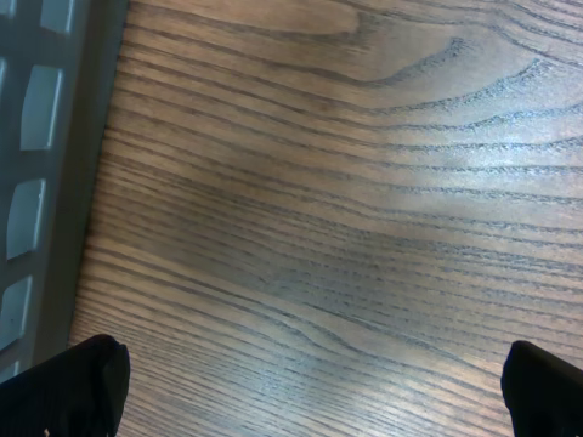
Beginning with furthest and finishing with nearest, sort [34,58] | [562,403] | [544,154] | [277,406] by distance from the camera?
[277,406] > [544,154] > [34,58] > [562,403]

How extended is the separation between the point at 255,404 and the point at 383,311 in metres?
0.080

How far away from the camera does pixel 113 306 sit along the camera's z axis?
19.8 cm

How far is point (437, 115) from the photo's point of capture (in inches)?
5.88

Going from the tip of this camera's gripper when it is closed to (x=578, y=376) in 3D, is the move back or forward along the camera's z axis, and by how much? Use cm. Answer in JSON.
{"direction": "back", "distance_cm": 2.5}

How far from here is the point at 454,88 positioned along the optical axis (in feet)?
0.479

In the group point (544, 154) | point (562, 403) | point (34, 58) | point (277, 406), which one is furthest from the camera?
point (277, 406)

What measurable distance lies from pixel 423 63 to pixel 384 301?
98 millimetres

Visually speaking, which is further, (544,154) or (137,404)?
(137,404)

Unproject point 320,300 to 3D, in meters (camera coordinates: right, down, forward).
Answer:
(0.013, 0.036, 0.174)

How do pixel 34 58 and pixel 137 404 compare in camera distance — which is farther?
pixel 137 404

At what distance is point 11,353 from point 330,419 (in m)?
0.135

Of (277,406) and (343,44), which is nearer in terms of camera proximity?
(343,44)

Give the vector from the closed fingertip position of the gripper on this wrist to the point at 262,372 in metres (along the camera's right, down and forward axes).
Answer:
(-0.017, 0.039, 0.093)

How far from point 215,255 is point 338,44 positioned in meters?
0.103

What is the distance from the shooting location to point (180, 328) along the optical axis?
19.2 cm

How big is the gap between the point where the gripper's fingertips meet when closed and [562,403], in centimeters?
5.3

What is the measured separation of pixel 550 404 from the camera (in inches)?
2.97

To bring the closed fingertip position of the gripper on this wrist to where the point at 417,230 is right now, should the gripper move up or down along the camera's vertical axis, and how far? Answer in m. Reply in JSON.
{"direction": "up", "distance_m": 0.029}

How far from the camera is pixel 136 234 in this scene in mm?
187

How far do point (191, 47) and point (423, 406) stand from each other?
0.608ft

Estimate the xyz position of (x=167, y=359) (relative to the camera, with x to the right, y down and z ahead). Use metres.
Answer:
(-0.061, 0.070, 0.198)

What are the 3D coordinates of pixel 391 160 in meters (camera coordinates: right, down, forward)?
(0.040, -0.023, 0.156)

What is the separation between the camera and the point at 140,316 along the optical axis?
19.6cm

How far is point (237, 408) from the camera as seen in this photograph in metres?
0.195

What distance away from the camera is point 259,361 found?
7.36 inches

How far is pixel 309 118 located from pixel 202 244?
0.074 m
